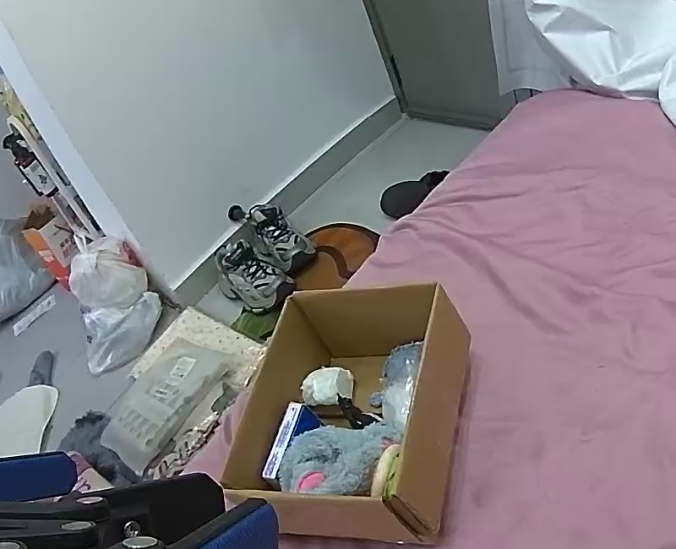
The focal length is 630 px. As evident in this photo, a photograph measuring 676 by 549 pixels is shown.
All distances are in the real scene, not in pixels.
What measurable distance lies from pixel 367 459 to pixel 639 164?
477mm

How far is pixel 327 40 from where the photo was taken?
172.4cm

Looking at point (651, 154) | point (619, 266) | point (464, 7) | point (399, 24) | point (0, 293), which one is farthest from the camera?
point (0, 293)

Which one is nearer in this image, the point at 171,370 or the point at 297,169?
the point at 171,370

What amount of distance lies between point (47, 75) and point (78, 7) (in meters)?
0.164

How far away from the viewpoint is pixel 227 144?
64.00 inches

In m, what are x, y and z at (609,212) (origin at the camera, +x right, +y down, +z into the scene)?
(0.290, -0.073, 0.636)

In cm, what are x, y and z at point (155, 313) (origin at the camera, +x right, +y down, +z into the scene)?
(-47.9, 9.1, 159.3)

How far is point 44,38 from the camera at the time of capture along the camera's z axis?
123.0 cm

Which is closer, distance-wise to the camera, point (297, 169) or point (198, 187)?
point (198, 187)

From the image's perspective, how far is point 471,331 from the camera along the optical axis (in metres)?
0.593

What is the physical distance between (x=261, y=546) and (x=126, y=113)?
4.793 ft

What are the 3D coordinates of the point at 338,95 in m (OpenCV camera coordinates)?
(-0.013, -0.525, 1.815)

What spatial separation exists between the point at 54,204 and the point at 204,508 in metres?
1.814

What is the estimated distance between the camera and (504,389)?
53.1 centimetres

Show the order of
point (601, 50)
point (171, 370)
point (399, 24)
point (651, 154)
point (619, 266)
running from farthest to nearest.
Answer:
point (399, 24)
point (171, 370)
point (601, 50)
point (651, 154)
point (619, 266)

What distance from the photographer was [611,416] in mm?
462

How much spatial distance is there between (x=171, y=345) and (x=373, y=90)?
0.967m

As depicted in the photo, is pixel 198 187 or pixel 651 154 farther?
pixel 198 187

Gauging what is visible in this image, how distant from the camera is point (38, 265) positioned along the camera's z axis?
6.596 feet

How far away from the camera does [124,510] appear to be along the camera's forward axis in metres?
0.152

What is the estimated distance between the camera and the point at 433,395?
18.71 inches
